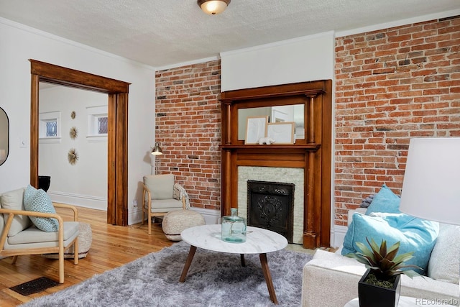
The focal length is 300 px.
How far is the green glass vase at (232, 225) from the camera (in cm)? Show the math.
Opposite edges: (233, 207), (233, 243)
Real span ~ 30.0 cm
Span in the image = 243 - 207 = 36 px
Distance = focal length * real span / span in the image = 300 * 30.0 / 36 = 250.0 cm
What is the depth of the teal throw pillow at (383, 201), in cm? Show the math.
Opposite edges: (365, 212), (400, 212)
Real span ~ 25.8 cm
Span in the image = 400 - 365 = 35 px
Distance = focal length * real span / span in the image = 300 * 25.8 / 35 = 221.1 cm
